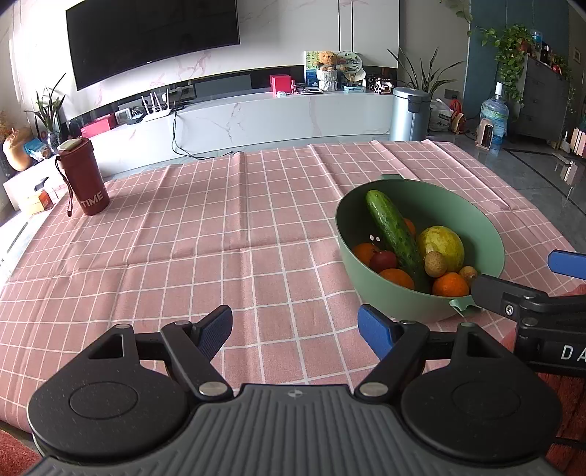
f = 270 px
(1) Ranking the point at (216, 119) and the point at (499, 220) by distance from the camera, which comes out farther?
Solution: point at (216, 119)
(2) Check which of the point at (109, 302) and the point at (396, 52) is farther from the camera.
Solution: point at (396, 52)
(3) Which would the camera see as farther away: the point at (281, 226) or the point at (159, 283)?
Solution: point at (281, 226)
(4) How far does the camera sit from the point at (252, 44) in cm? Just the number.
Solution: 143.9
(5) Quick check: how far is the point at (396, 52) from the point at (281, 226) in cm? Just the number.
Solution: 203.2
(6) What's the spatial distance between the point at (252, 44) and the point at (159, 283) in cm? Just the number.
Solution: 177.6
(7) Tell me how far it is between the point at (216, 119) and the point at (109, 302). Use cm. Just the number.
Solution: 152.0
